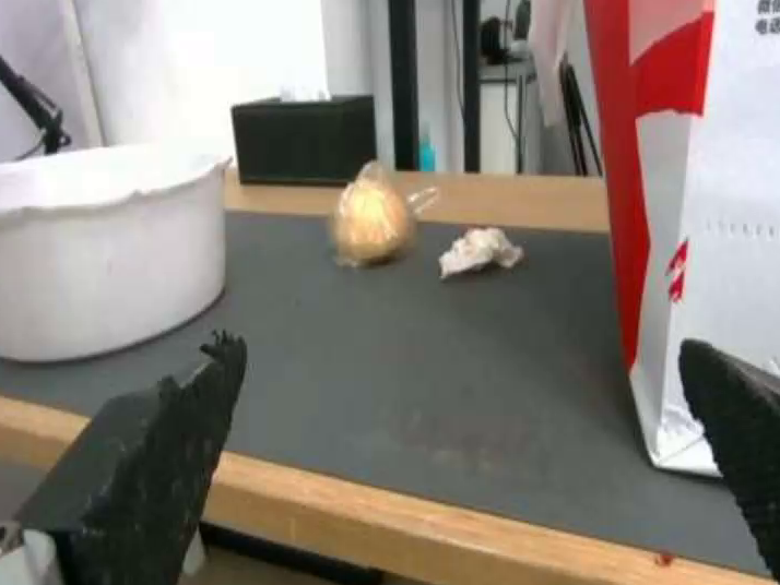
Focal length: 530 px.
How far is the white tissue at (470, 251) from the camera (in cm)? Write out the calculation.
True size: about 7.2 cm
Endpoints: (440, 256), (513, 244)
Size in pixels = sqrt((513 - 440)^2 + (256 - 244)^2) = 74 px
Distance from the camera = focal length * true size / size in pixels = 530 * 7.2 / 74 = 51.6 cm
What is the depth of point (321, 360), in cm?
39.5
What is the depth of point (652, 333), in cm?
27.0
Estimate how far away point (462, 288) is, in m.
0.483
